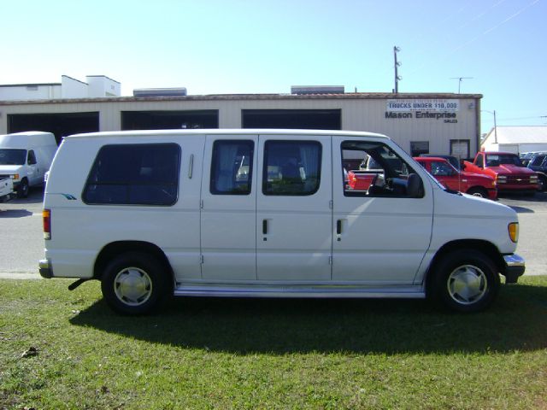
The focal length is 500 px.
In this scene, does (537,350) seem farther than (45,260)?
No

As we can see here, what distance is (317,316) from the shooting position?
5.67m

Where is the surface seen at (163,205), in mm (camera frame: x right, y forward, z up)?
(-1209, 5543, -5)

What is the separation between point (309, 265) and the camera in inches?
216

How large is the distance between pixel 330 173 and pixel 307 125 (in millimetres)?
28741

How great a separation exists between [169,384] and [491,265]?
3697 mm

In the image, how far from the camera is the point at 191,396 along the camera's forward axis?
3.72 metres

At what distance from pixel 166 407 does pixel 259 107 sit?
930 inches

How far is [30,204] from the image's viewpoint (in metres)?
20.3

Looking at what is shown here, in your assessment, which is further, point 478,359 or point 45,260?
point 45,260

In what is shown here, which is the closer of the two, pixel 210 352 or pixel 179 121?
pixel 210 352

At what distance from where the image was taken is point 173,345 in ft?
15.7

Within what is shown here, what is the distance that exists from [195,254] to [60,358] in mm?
1705

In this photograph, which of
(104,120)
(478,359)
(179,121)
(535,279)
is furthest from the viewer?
(179,121)

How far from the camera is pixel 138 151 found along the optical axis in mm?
5715

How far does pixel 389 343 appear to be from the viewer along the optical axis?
4762 mm

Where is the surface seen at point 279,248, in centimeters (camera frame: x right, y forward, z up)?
(6, 547, -47)

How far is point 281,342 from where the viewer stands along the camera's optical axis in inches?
189

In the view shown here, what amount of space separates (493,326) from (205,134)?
3.70 metres

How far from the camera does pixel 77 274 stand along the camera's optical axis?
5.66m

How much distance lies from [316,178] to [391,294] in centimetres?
149

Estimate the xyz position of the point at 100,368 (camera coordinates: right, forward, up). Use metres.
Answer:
(-1.45, 4.23, -1.37)

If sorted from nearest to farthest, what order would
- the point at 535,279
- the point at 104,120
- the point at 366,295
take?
the point at 366,295 → the point at 535,279 → the point at 104,120
